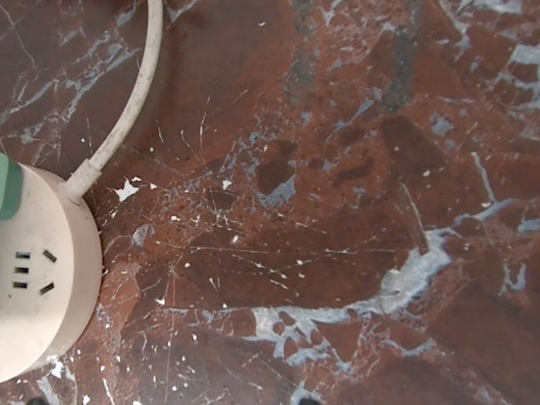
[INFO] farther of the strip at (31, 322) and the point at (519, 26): The point at (519, 26).
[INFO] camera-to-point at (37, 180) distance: 16.7 centimetres.
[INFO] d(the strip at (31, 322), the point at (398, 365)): 15.7 centimetres.
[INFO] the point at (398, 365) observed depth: 18.3 centimetres.
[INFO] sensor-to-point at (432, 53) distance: 19.7 centimetres.
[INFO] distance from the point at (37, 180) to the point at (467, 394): 19.7 centimetres.
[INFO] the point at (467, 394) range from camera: 18.1 centimetres.
